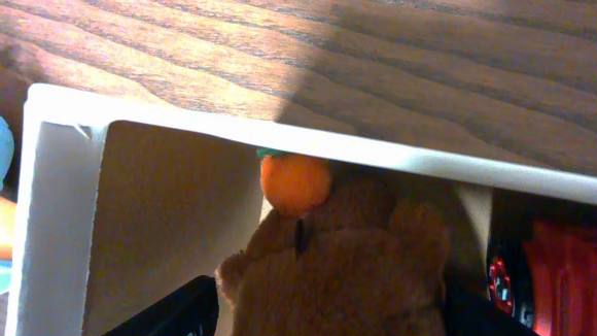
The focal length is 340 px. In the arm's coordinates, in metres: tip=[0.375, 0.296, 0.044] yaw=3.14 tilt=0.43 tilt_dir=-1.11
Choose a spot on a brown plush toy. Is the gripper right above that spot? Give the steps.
Brown plush toy: at (340, 278)
Where the gripper would land: (325, 306)
Gap right in the picture ≈ 0.006 m
Gap up in the picture ≈ 0.013 m
Picture right, in the arm's axes = (cos(yaw), sin(yaw)) = (cos(3.14), sin(3.14)) = (-1.000, 0.002)
Picture up, in the arm's axes = (-sin(yaw), cos(yaw)) = (-0.002, -1.000)
Move = gap right × picture right + gap up × picture up = 0.006 × (-1.000, 0.002) + 0.013 × (-0.002, -1.000) = (-0.006, -0.013) m
Goal = tip + move = (0.375, 0.296) + (-0.006, -0.013) = (0.369, 0.283) m
Distance to move = √((-0.006)² + (-0.013)²) = 0.014 m
Lined up (within 0.02 m)? 0.014 < 0.02, so yes
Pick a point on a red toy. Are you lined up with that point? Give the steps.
Red toy: at (576, 289)
Where the gripper would land: (325, 306)
Gap right in the picture ≈ 0.068 m
Gap up in the picture ≈ 0.006 m
Picture right, in the arm's axes = (cos(yaw), sin(yaw)) = (cos(3.14), sin(3.14)) = (-1.000, 0.002)
Picture up, in the arm's axes = (-sin(yaw), cos(yaw)) = (-0.002, -1.000)
Move = gap right × picture right + gap up × picture up = 0.068 × (-1.000, 0.002) + 0.006 × (-0.002, -1.000) = (-0.068, -0.006) m
Goal = tip + move = (0.375, 0.296) + (-0.068, -0.006) = (0.307, 0.290) m
Distance to move = √((-0.068)² + (-0.006)²) = 0.068 m
Lined up (within 0.02 m)? 0.068 ≥ 0.02, so no
